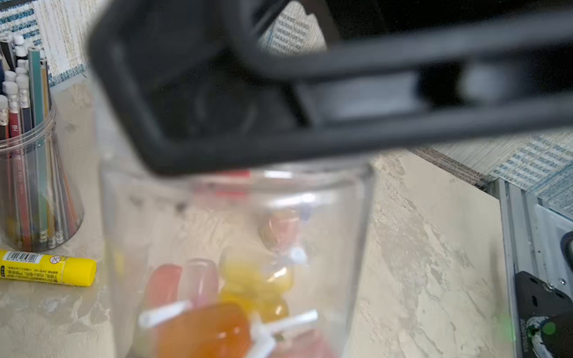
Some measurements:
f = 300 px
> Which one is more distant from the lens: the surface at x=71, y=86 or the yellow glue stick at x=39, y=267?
It's the surface at x=71, y=86.
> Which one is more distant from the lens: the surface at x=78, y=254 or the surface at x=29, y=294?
It's the surface at x=78, y=254.
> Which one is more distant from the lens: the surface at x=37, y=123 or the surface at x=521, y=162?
It's the surface at x=521, y=162.
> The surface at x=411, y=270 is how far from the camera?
That's 43.7 centimeters.
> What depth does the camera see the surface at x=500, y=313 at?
It's roughly 44.4 centimeters from the lens.
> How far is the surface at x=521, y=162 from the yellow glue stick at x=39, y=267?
They're about 74.9 centimeters apart.
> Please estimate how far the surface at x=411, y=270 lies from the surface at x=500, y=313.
I get 11.9 centimeters.
